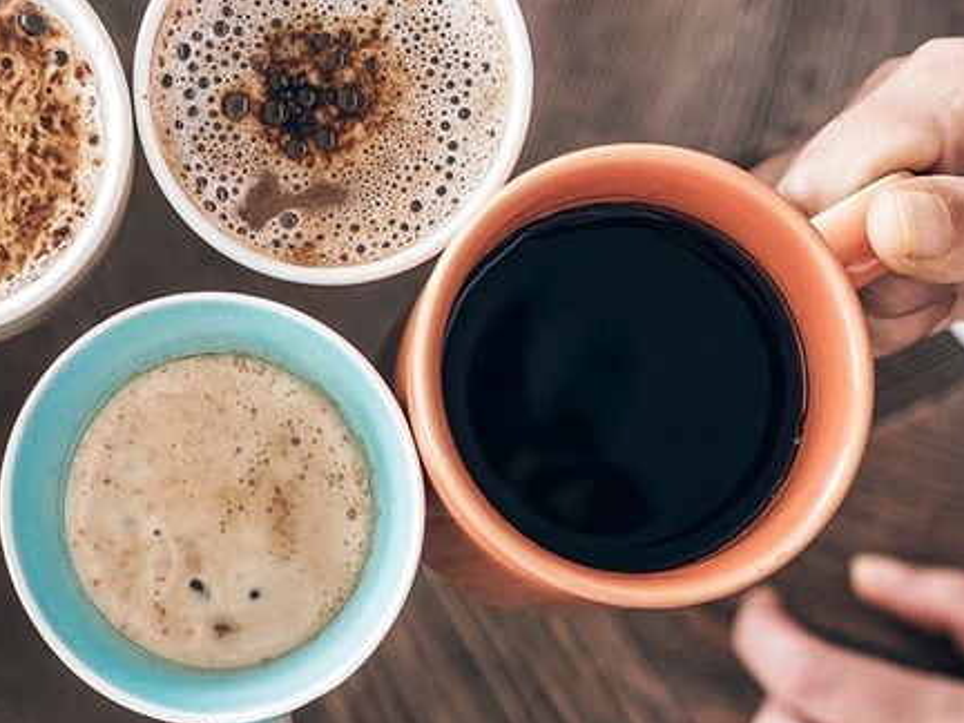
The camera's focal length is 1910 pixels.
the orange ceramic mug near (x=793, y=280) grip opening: 0.094 m.
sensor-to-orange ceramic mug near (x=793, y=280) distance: 0.397 m.
